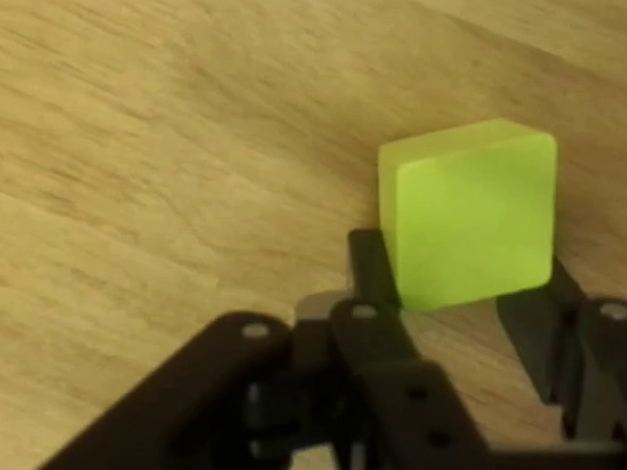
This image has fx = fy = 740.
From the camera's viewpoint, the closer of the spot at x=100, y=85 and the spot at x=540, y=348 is the spot at x=540, y=348.
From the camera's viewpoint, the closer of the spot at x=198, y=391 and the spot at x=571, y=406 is the spot at x=198, y=391.
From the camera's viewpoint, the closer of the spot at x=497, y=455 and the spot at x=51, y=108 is the spot at x=497, y=455.
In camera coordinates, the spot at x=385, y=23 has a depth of 162 mm.
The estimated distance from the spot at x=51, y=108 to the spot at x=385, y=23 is 81 mm.
